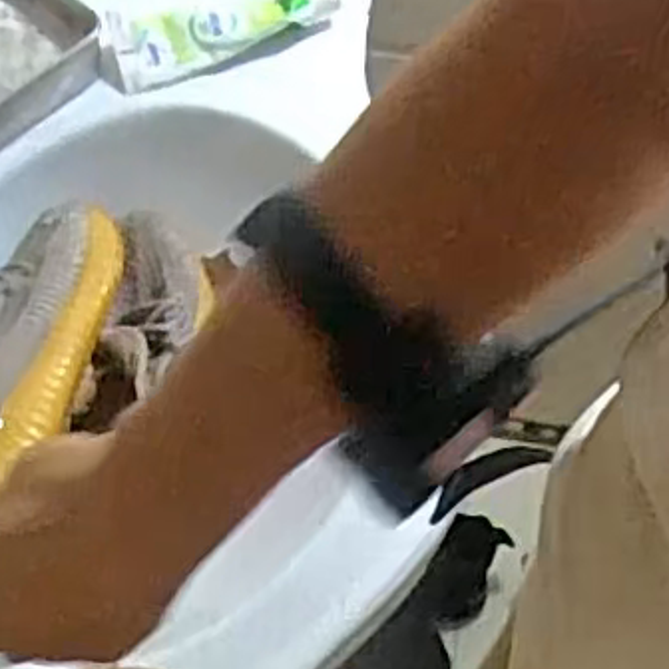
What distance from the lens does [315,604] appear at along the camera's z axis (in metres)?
0.536

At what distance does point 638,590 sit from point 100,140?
1.746 ft

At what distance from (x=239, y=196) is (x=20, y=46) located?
0.170 m

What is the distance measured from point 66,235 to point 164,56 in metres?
0.156

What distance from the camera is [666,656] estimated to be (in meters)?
0.252

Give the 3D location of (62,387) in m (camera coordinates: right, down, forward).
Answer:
(-0.141, 0.027, 0.596)

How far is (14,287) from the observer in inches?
25.06

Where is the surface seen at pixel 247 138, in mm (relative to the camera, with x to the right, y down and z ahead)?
(-54, -121, 729)

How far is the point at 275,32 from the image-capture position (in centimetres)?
74.7

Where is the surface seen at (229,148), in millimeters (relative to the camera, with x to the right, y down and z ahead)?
(-66, -116, 734)

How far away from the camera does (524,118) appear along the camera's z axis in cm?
33.7

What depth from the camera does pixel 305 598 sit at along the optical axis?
536mm

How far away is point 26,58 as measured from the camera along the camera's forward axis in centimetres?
73.6

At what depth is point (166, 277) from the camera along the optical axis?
718mm

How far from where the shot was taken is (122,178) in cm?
74.0
